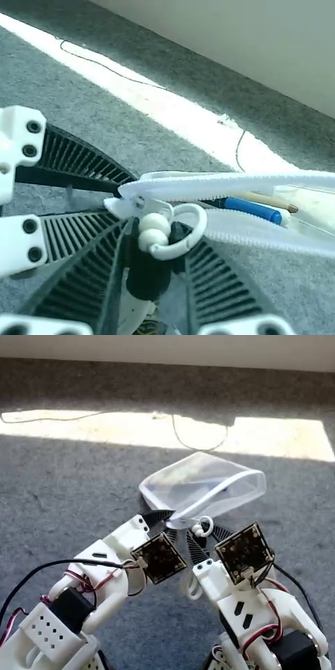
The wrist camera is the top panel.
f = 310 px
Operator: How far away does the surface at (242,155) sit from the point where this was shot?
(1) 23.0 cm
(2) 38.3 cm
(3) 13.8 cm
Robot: 2
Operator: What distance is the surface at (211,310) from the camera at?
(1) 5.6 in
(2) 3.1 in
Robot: 2
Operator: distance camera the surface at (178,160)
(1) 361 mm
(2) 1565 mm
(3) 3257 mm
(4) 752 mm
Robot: 1
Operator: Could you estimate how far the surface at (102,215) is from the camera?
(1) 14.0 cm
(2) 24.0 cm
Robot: 1
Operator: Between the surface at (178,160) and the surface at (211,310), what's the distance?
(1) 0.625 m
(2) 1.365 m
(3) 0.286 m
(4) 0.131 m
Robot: 3
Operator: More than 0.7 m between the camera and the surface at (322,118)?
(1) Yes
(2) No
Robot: 2
